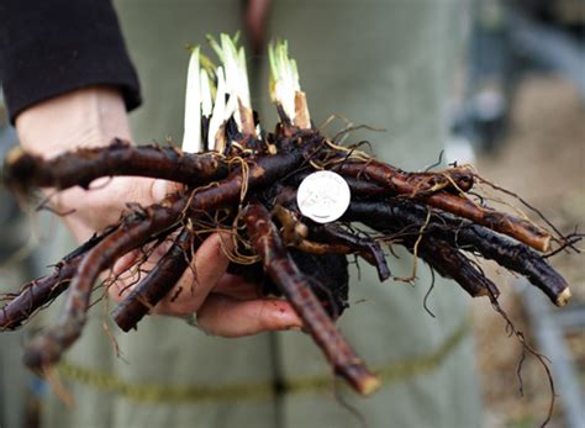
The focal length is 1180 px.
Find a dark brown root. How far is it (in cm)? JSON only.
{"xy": [306, 300], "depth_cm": 48.5}
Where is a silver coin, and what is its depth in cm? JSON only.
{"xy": [323, 196], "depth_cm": 53.2}
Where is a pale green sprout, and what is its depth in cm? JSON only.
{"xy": [215, 94], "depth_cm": 60.9}
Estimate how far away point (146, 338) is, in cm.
76.7
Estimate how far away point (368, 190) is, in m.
0.549
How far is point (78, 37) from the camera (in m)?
0.602
